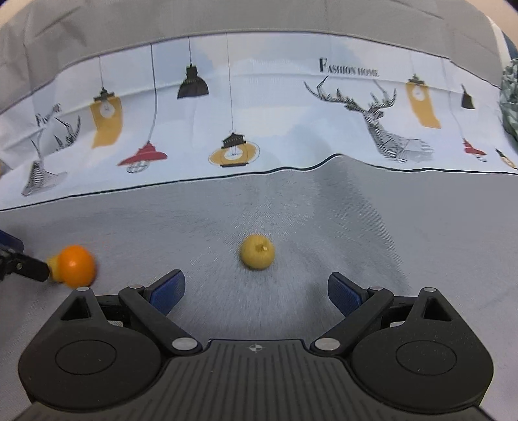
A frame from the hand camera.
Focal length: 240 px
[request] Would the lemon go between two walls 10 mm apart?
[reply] no
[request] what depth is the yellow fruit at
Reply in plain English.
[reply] Along the camera's viewing axis, the yellow fruit is 161 mm out.
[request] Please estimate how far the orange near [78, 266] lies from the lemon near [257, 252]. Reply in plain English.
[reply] The vector from the orange to the lemon has a length of 148 mm.
